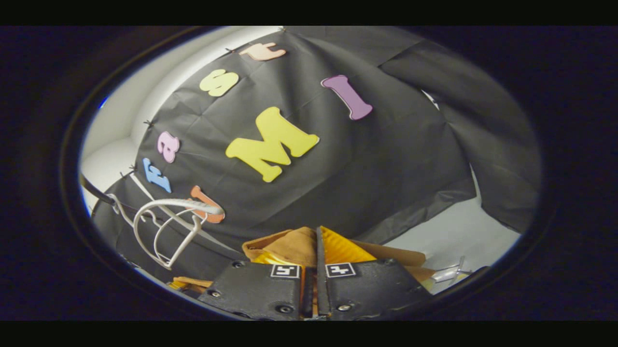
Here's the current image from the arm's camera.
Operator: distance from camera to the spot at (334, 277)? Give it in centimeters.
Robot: about 6.9 cm
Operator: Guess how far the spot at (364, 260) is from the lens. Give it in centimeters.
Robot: about 9.2 cm
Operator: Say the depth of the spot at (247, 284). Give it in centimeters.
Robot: about 6.2 cm
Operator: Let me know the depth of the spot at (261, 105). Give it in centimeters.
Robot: about 63.4 cm
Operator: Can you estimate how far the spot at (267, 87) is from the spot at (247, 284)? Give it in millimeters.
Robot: about 787 mm
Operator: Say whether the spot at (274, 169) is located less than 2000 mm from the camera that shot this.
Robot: yes
